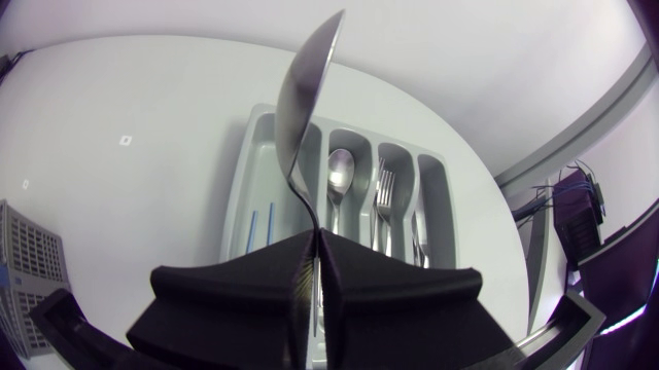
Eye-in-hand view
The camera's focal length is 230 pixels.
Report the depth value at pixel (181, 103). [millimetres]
Roughly 289 mm from the viewpoint.

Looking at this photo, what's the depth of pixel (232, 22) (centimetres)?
I'd say 36.1 cm.

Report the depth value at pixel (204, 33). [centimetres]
Looks like 37.3 cm.

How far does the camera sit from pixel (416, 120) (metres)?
I'd say 0.443 m.

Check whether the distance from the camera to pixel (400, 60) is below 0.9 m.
Yes

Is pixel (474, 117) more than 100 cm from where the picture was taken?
No

